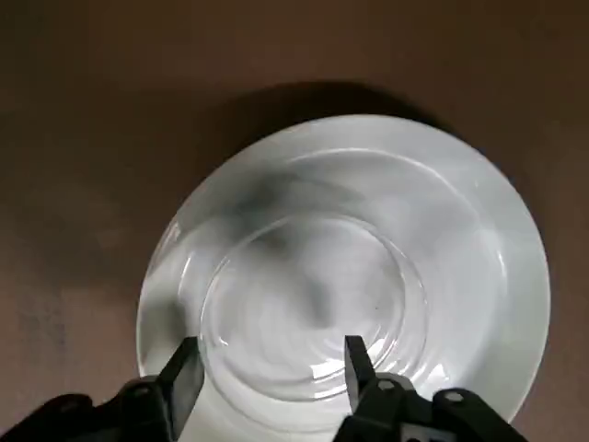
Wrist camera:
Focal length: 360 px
Input: from the fingertips, is the white plate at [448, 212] under 24 centimetres away
Answer yes or no.
Output: yes
